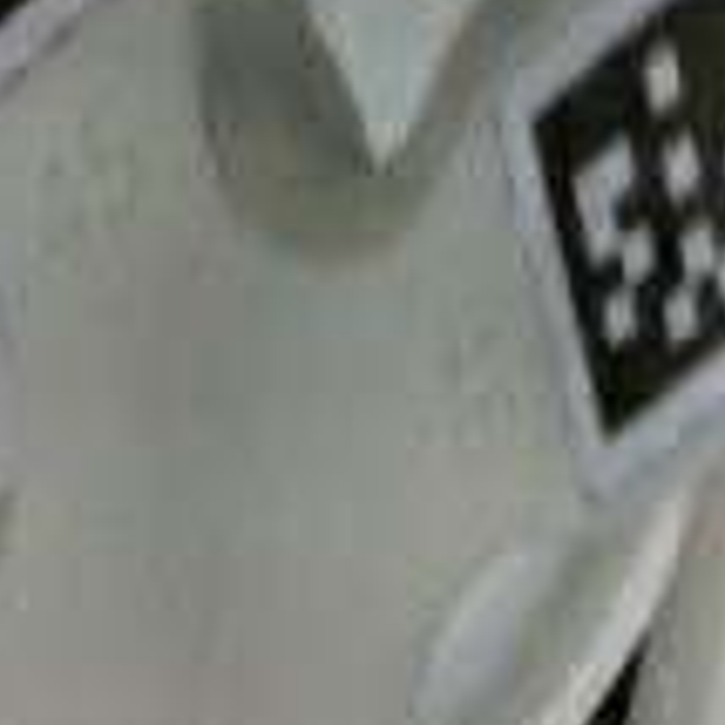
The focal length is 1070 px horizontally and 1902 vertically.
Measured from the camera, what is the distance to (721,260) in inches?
3.86

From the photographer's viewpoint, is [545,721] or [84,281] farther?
[545,721]

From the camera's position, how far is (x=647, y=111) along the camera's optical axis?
95 mm

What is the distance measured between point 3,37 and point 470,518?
4.8 cm

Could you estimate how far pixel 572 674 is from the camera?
0.728ft

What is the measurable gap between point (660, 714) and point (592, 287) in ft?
0.476

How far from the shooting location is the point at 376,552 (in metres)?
0.101

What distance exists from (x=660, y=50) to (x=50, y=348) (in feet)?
0.181

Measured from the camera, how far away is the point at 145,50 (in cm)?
8.9

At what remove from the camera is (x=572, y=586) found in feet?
0.743

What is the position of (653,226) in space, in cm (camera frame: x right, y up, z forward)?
(2.6, 0.7, 9.7)

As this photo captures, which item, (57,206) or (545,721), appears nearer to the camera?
(57,206)

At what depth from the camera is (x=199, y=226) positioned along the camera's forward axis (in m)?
0.092

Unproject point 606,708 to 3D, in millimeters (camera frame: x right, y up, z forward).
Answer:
(54, -43, 241)

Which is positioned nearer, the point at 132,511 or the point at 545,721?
the point at 132,511

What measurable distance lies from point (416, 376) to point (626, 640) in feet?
0.443

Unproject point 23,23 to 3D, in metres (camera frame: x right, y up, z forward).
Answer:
(-0.028, 0.016, 0.087)

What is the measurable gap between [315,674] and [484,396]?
0.022 m

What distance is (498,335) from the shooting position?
0.320 ft

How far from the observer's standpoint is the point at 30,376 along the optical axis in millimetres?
94
